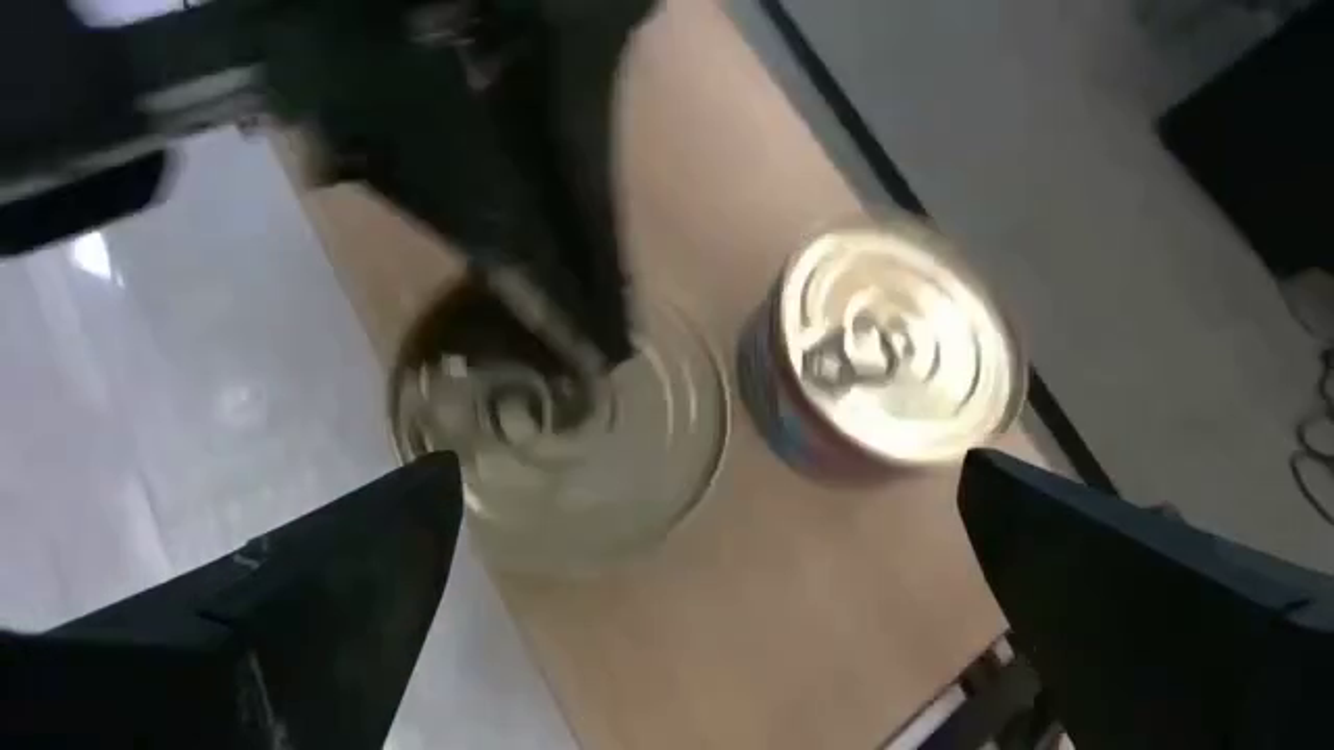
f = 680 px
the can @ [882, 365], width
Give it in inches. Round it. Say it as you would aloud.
three inches
